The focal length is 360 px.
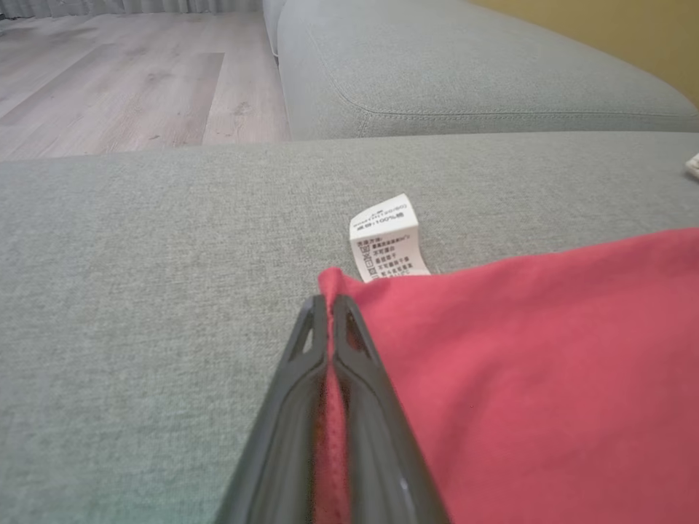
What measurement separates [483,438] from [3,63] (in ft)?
8.325

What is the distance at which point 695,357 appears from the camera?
112 millimetres

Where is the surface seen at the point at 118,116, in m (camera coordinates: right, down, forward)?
(-0.795, -0.505, 1.189)

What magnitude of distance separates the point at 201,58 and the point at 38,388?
6.793 feet

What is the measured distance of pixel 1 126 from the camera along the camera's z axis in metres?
1.093

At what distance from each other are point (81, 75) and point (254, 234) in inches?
76.71

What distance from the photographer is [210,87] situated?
1.437 m

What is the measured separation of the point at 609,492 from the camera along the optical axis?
0.277 ft

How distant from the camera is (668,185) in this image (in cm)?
20.5

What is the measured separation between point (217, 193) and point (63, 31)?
3021mm

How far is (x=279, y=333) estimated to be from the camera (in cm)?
11.2

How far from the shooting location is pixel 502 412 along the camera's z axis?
96 millimetres

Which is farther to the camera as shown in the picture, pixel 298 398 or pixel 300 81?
pixel 300 81

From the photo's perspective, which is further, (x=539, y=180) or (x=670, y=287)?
(x=539, y=180)

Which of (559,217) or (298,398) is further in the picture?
(559,217)

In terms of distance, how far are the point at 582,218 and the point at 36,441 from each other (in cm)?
21.8

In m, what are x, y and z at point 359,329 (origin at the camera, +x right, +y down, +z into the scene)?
(0.002, 0.017, 0.089)

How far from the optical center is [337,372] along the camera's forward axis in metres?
0.079

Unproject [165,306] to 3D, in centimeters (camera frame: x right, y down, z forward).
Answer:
(-6.3, 1.5, 11.8)

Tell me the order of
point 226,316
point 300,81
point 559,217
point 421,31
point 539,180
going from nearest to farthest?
point 226,316 → point 559,217 → point 539,180 → point 421,31 → point 300,81

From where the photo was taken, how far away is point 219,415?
0.299ft

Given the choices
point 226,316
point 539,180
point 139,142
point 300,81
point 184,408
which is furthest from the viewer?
point 139,142

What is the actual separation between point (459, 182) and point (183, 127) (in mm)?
1187
